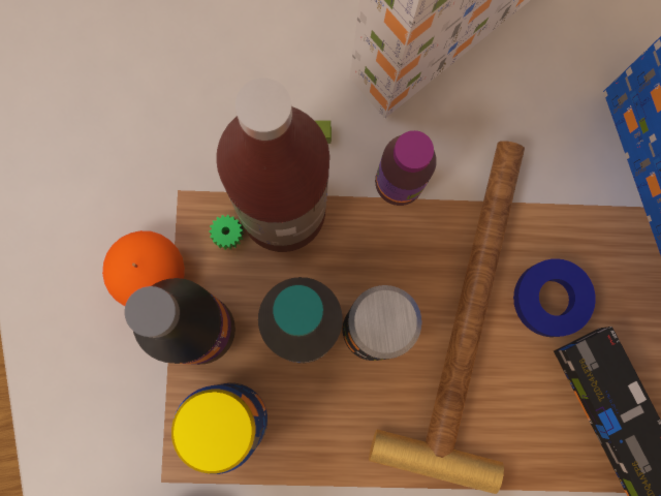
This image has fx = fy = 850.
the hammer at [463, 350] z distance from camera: 713 mm
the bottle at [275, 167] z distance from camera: 521 mm
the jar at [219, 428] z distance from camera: 590 mm
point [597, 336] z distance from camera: 706 mm
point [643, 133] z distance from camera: 718 mm
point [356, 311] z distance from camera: 607 mm
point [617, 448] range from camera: 693 mm
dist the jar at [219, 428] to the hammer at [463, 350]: 229 mm
